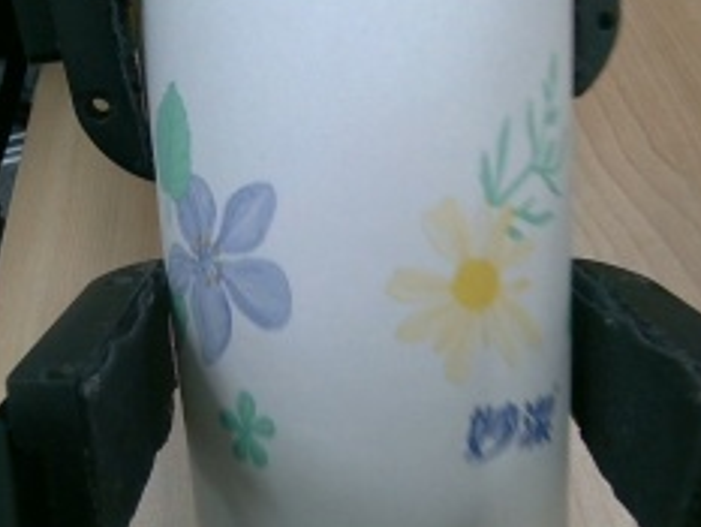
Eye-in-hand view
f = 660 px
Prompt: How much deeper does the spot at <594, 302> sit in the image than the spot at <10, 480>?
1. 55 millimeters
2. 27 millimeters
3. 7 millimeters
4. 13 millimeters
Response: 2

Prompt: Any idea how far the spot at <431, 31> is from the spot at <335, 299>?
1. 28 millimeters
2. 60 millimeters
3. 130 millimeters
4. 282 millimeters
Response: 1

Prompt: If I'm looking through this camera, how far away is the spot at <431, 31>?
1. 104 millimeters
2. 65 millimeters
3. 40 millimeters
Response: 2

